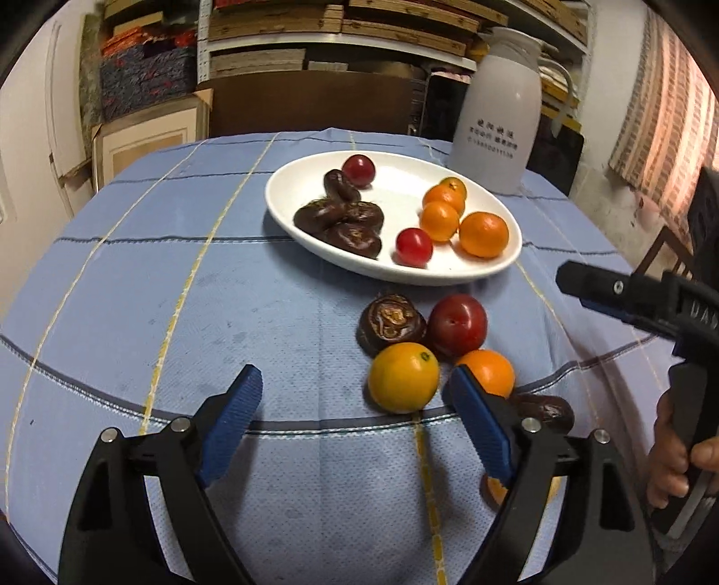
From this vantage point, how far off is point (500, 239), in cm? 21.0 cm.
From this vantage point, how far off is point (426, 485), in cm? 11.4 cm.
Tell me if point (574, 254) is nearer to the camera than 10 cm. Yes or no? No.
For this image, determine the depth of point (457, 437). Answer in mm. 134 mm.
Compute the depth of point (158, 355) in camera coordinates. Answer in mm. 145 mm.
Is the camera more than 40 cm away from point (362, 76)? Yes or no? Yes.
